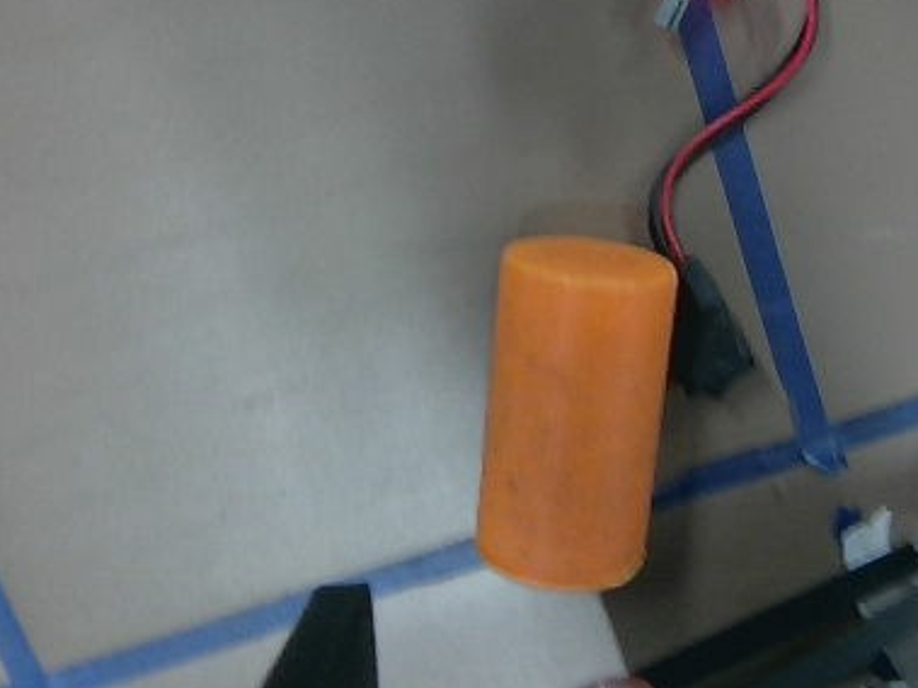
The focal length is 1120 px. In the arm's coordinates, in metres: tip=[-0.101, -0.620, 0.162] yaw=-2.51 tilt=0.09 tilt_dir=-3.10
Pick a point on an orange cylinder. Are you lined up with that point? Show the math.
Orange cylinder: pixel (584, 306)
Spot straight below the gripper: (638, 354)
Gap right in the picture ≈ -0.014 m
Gap up in the picture ≈ 0.014 m
Picture right, in the arm's axes = (cos(yaw), sin(yaw)) = (cos(-2.51), sin(-2.51)) = (-0.807, -0.590)
Picture up, in the arm's axes = (-sin(yaw), cos(yaw)) = (0.590, -0.807)
Move = gap right × picture right + gap up × picture up = -0.014 × (-0.807, -0.590) + 0.014 × (0.590, -0.807) = (0.020, -0.003) m
New position = tip + move = (-0.101, -0.620) + (0.020, -0.003) = (-0.081, -0.623) m
Length of the move = √(0.020² + (-0.003)²) = 0.02022 m
Lined up (within 0.02 m)? 0.02022 ≥ 0.02, so no
